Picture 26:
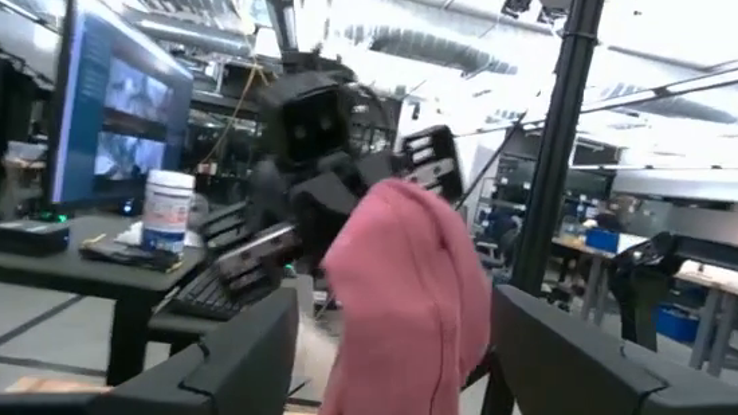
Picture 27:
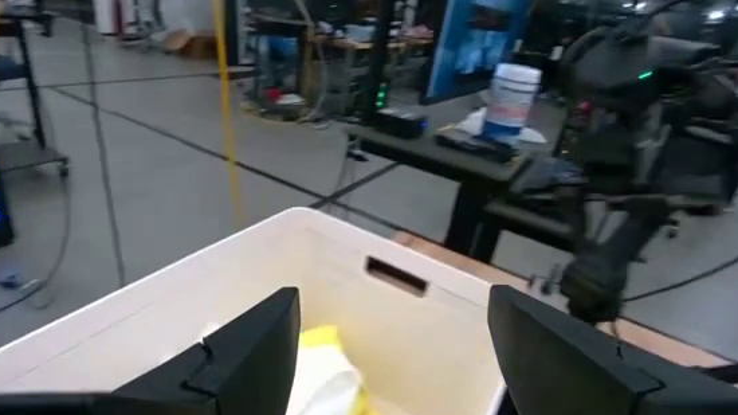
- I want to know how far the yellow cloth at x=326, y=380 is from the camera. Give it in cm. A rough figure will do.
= 38
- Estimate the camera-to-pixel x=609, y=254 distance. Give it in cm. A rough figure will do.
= 48
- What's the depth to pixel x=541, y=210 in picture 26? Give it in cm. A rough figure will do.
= 61
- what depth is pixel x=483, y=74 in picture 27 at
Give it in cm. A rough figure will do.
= 124
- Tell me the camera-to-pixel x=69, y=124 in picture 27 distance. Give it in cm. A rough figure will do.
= 349
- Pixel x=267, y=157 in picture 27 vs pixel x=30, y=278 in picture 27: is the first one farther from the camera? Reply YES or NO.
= YES
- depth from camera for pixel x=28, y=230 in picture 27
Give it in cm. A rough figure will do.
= 213
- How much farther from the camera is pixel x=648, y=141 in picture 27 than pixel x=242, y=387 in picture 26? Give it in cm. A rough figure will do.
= 38
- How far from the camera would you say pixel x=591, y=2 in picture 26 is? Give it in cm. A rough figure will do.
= 60
